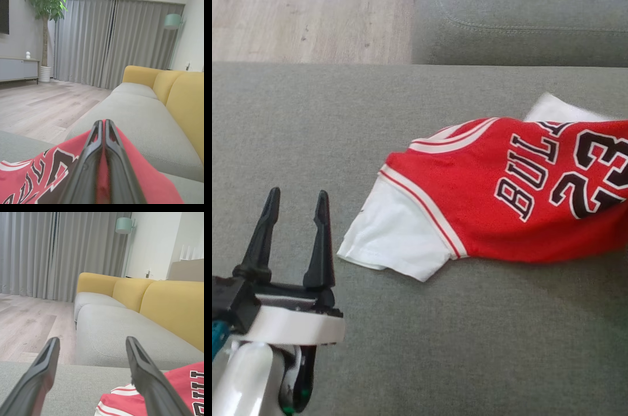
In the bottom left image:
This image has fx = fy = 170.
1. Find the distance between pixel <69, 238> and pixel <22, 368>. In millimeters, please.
3483 millimeters
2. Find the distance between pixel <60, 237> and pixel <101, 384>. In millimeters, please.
3557 millimeters
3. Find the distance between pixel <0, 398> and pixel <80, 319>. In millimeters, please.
985 millimeters
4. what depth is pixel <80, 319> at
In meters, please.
1.242 meters
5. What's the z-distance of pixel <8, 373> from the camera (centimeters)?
34.4 centimeters
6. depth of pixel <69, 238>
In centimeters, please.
342.1 centimeters
